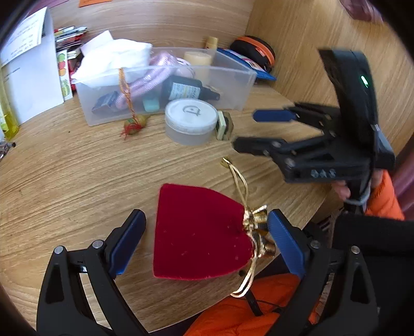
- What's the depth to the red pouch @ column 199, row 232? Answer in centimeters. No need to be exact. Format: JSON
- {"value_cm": 11}
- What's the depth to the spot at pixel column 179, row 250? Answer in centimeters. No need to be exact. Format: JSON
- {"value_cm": 10}
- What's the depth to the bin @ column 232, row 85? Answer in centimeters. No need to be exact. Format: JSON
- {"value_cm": 22}
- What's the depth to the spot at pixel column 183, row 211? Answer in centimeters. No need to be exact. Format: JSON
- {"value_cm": 12}
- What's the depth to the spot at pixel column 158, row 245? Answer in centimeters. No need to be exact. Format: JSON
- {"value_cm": 10}
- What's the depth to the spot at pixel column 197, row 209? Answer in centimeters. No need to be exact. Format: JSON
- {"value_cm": 12}
